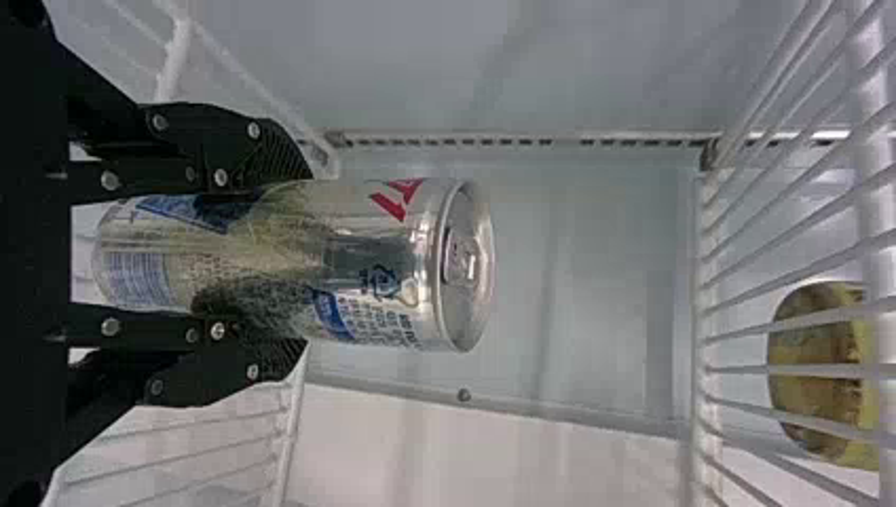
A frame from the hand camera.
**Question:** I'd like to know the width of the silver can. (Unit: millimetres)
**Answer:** Approximately 50 mm

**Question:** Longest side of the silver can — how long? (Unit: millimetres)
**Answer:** Approximately 139 mm

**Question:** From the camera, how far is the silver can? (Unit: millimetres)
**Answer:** Approximately 130 mm

